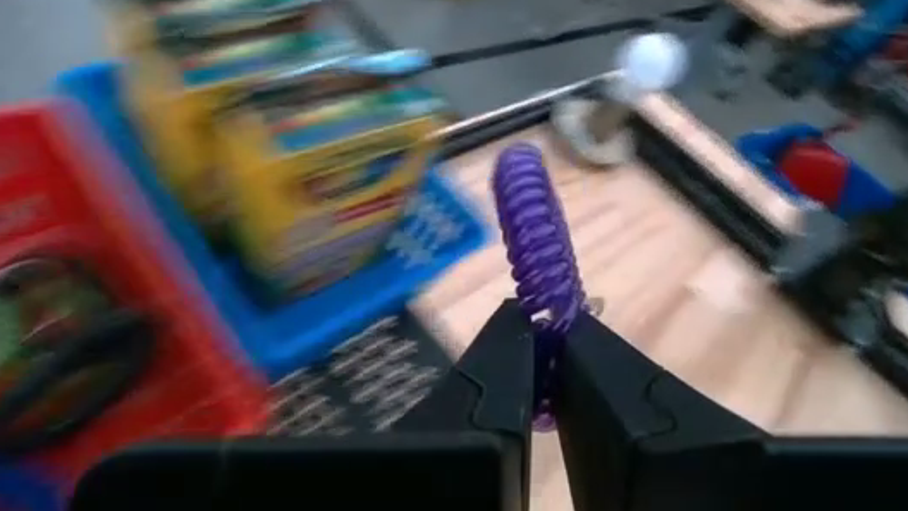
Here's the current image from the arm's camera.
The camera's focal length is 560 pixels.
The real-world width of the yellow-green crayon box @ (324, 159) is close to 8 cm.
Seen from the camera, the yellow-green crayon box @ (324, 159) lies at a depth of 19 cm.
